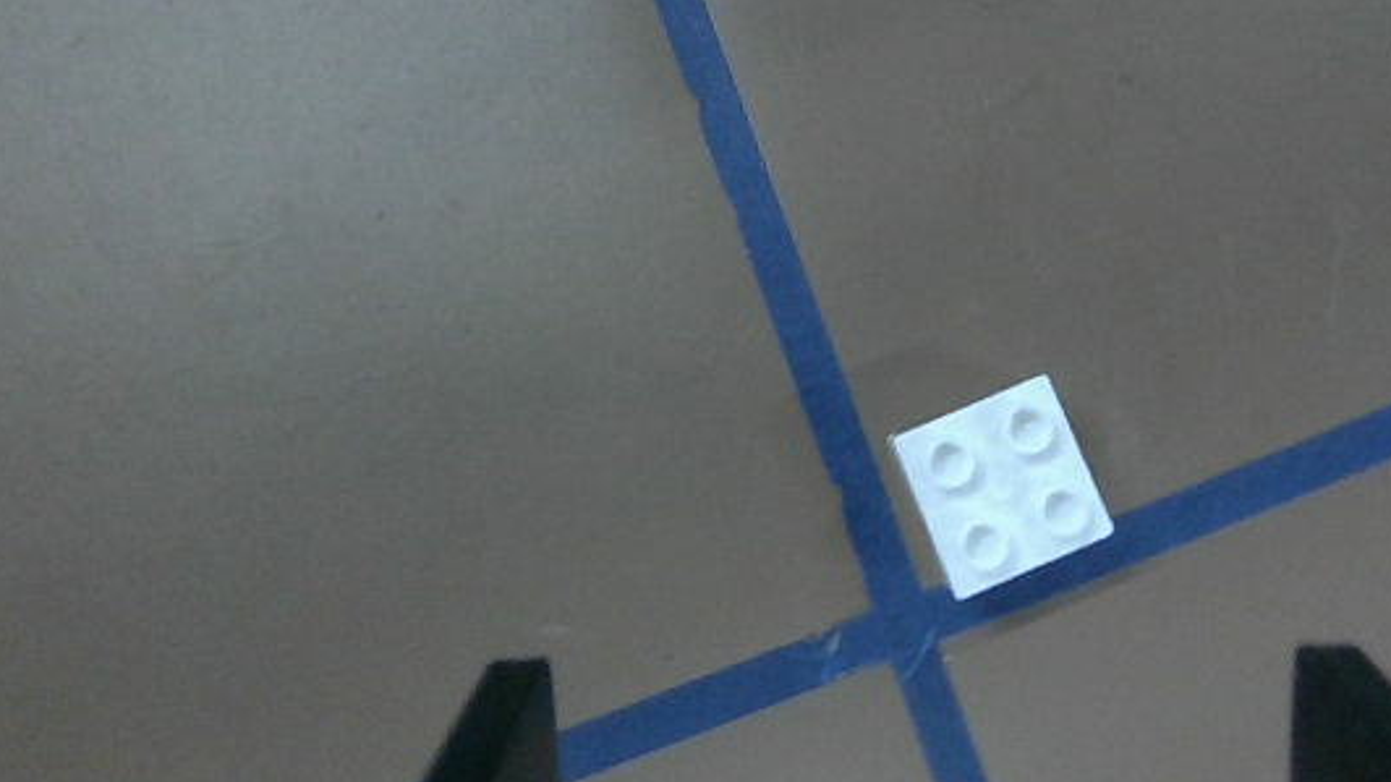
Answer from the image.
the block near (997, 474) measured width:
3.2 cm
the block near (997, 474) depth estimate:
22.7 cm
